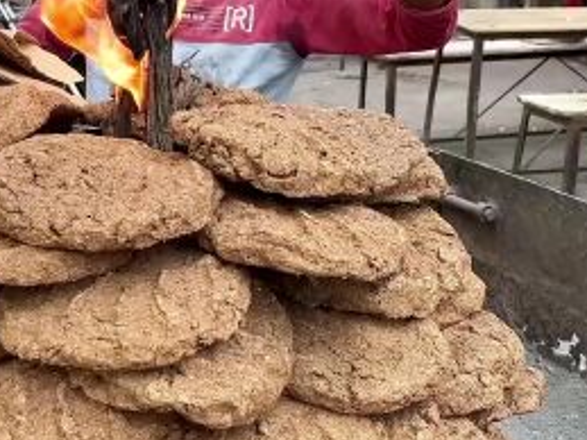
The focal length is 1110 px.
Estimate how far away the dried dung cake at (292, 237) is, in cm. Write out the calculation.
Endpoints: (202, 230), (407, 248)
Actual size ≈ 30.6 cm
Size in the image = √((407 − 202)² + (248 − 230)²) = 206 px
Distance = focal length × actual size / size in the image = 1110 × 30.6 / 206 = 164.9 cm
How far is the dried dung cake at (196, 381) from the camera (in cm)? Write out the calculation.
Endpoints: (89, 397), (282, 305)
Actual size ≈ 30.2 cm
Size in the image = √((282 − 89)² + (397 − 305)²) = 214 px
Distance = focal length × actual size / size in the image = 1110 × 30.2 / 214 = 156.6 cm
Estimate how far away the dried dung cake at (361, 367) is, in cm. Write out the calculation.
Endpoints: (294, 355), (453, 372)
Actual size ≈ 25.1 cm
Size in the image = √((453 − 294)² + (372 − 355)²) = 160 px
Distance = focal length × actual size / size in the image = 1110 × 25.1 / 160 = 174.1 cm
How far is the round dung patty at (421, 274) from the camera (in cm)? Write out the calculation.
Endpoints: (279, 279), (484, 302)
Actual size ≈ 34.5 cm
Size in the image = √((484 − 279)² + (302 − 279)²) = 206 px
Distance = focal length × actual size / size in the image = 1110 × 34.5 / 206 = 185.9 cm
